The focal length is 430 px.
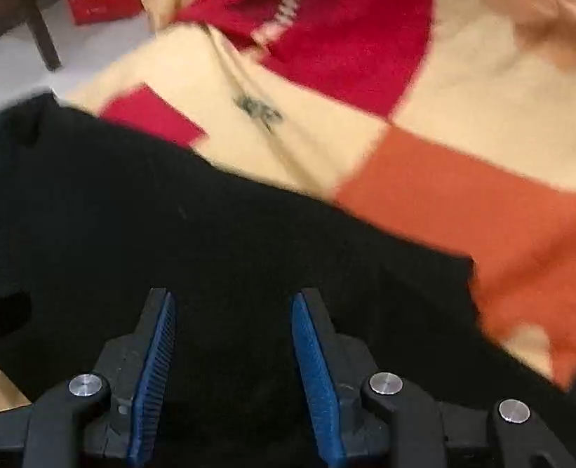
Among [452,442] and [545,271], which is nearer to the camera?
[452,442]

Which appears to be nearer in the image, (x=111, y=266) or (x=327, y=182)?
(x=111, y=266)

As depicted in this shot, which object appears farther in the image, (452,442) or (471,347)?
(471,347)

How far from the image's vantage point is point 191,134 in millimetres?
258

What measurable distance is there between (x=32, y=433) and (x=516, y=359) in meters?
0.164

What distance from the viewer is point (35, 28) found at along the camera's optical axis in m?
1.095

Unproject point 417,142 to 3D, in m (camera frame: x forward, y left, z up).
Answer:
(0.242, -0.077, 0.051)

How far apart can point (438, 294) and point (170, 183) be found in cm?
13.0

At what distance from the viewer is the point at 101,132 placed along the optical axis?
22.3 centimetres

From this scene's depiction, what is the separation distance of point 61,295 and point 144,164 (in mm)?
78

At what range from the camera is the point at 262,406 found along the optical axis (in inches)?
5.69

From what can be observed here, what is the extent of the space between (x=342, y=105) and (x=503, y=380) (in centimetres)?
18.8

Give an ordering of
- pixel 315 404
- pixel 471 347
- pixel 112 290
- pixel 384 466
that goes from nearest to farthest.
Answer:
pixel 384 466 → pixel 315 404 → pixel 471 347 → pixel 112 290

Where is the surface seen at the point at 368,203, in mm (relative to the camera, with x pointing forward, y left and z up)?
(219, -41, 15)

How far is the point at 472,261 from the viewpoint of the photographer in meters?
0.179

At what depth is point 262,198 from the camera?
19.5 centimetres

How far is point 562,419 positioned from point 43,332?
8.44 inches

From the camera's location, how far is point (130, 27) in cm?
138.0

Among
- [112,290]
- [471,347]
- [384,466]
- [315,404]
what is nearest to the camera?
[384,466]

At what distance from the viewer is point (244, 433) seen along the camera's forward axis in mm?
141

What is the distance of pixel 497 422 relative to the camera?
71 millimetres

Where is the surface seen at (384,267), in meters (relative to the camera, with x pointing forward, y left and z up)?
(0.175, -0.040, -0.014)

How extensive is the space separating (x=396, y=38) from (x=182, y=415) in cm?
27.0
